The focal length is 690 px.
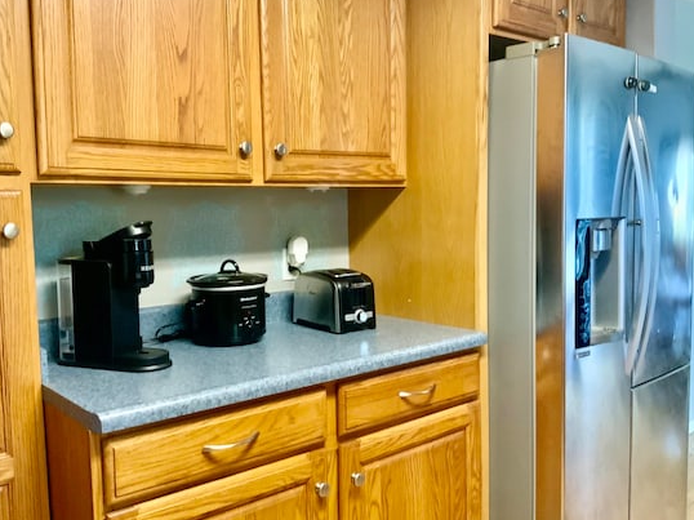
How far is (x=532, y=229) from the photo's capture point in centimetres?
193

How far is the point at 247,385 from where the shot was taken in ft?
4.74

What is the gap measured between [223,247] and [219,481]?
32.8 inches

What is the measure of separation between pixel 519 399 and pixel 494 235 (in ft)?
1.59

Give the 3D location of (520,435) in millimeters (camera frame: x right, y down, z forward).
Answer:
(511, 517, 2026)

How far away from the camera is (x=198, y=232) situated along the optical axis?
2.03 m

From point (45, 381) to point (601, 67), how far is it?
1644 millimetres

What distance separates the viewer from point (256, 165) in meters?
1.78

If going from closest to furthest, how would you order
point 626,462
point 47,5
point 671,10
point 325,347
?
point 47,5
point 325,347
point 626,462
point 671,10

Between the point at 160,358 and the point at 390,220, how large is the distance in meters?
0.94

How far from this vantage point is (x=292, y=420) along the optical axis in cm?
155

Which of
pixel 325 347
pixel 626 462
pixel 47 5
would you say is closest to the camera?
pixel 47 5

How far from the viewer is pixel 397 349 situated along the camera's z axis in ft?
5.82

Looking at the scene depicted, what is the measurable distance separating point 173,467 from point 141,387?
0.18 m

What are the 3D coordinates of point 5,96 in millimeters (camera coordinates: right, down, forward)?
(-678, -325, 1356)

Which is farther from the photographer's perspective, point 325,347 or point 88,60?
point 325,347

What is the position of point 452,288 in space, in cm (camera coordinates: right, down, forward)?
(32, 9, 207)

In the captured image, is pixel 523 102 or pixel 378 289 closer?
pixel 523 102

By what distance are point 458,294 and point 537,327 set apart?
25 centimetres

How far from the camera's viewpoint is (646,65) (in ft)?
6.89

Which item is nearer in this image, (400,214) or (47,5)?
(47,5)

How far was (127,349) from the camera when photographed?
1591 millimetres

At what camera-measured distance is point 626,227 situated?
80.5 inches
